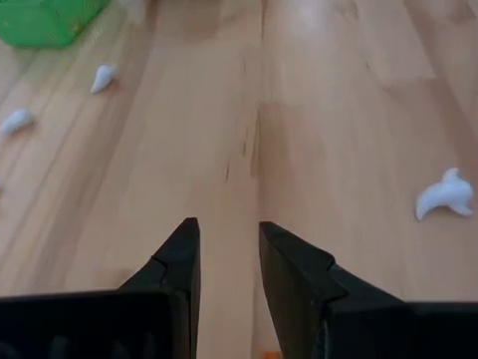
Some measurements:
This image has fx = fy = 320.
### Swiping the white ghost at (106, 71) away from the gripper: left or right, from the camera's view?
left

### Would the centre of the photo get closer to the white ghost if the white ghost were nudged slightly leftward?
no

### Would turning the camera to the left make the green basket at (30, 23) drift toward the edge of the frame?
no

